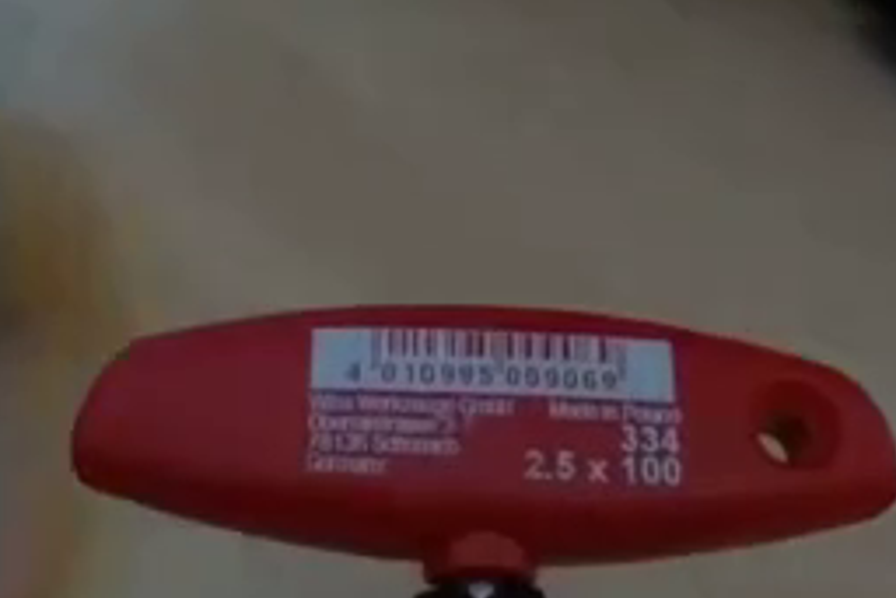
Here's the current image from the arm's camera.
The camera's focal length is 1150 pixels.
Please estimate the real-world length of the red T-handle hex key at (484, 431), taking its longest visible dimension.
1. 3.1 inches
2. 12.8 inches
3. 6.3 inches
1.
Set the gripper width for the red T-handle hex key at (484, 431): how wide is it?
1. 0.4 inches
2. 0.9 inches
2.
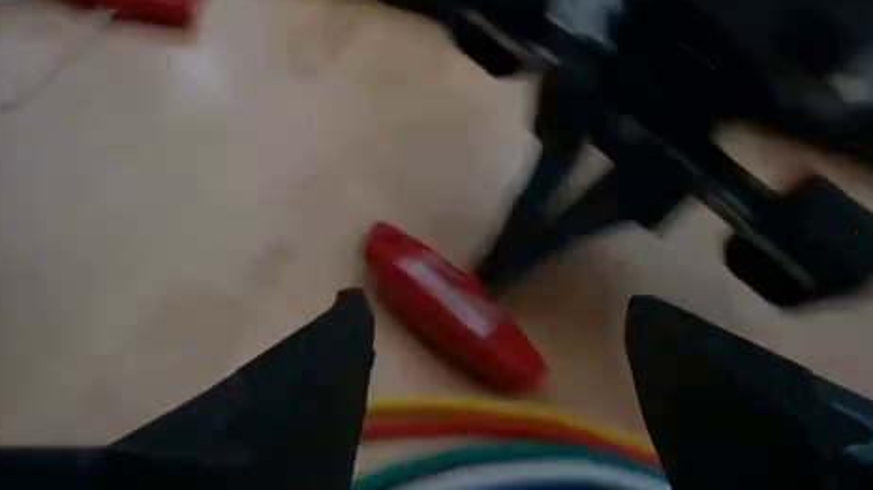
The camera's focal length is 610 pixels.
Please estimate the real-world length of the red handle at (451, 325), taking its longest visible dimension.
1. 3.1 inches
2. 2.1 inches
1.
Set the gripper width for the red handle at (451, 325): how wide is it?
1. 5.6 inches
2. 1.1 inches
3. 3.2 inches
4. 1.8 inches
2.
